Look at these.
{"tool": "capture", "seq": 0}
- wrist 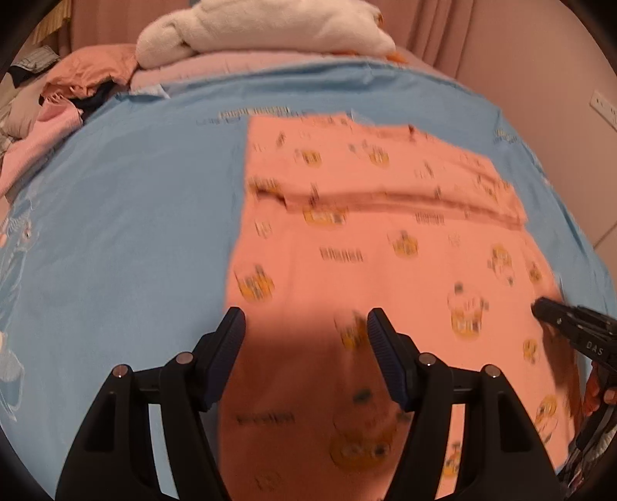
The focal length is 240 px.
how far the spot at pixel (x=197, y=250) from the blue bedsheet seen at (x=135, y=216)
Somewhere around 85 millimeters.
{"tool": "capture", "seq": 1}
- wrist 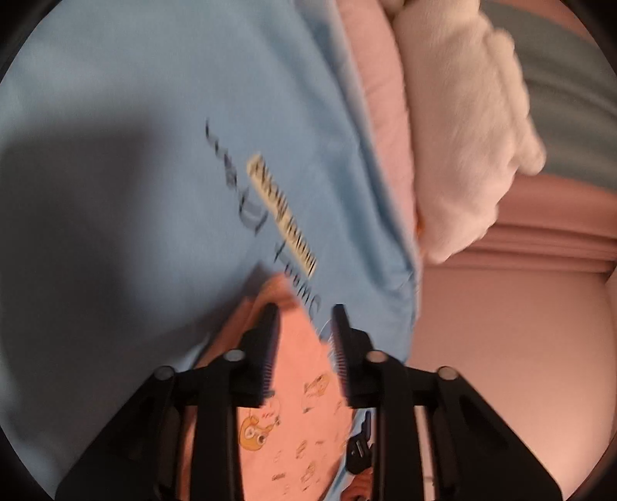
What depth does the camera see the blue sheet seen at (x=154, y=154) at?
It's about 81 millimeters away.
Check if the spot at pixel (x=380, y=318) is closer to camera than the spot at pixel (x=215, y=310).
No.
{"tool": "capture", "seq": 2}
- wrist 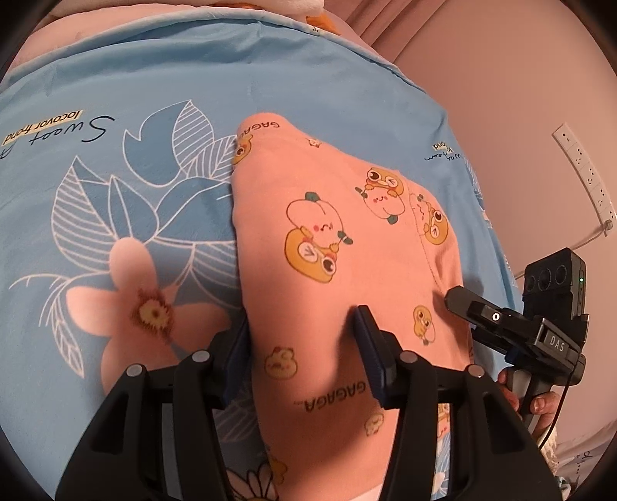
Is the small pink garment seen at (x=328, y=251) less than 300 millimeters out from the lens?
Yes.
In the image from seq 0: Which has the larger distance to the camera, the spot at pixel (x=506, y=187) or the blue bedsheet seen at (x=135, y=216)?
It would be the spot at pixel (x=506, y=187).
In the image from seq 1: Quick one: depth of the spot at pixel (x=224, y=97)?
Estimated at 104 millimeters.
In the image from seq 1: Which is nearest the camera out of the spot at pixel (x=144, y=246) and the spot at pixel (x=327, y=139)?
Closer: the spot at pixel (x=144, y=246)
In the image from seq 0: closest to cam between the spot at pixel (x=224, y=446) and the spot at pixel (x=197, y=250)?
Looks like the spot at pixel (x=224, y=446).
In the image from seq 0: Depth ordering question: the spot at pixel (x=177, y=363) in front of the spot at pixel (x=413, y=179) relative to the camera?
Yes.
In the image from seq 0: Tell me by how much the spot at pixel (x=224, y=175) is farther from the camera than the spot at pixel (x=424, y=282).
About 52 millimeters further away.
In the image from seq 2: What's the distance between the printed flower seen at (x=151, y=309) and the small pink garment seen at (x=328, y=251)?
My estimate is 91 millimeters.
